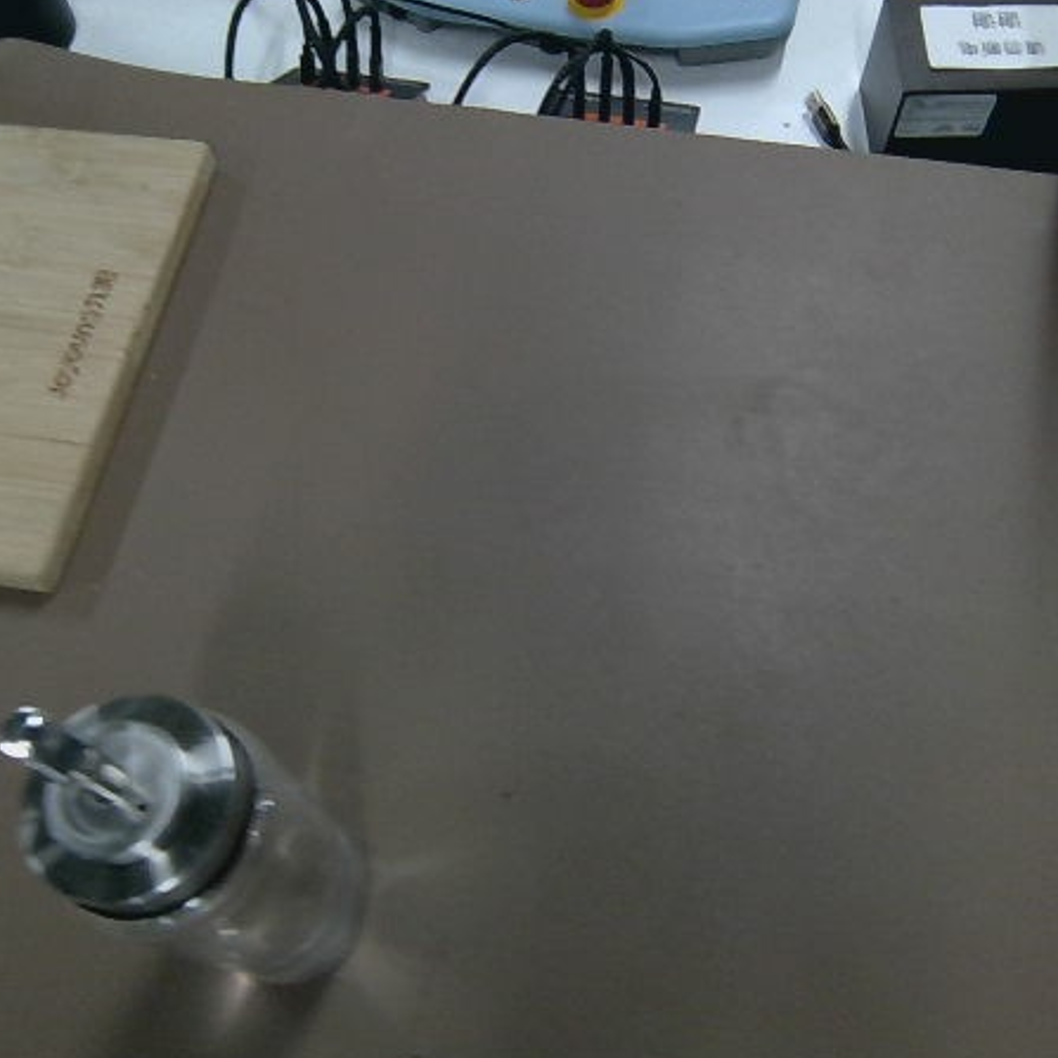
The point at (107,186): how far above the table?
1.5cm.
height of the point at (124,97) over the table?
0.0cm.
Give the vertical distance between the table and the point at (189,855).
16.2cm.
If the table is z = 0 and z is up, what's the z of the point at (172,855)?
16.4cm.
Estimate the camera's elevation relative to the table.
42.0cm.
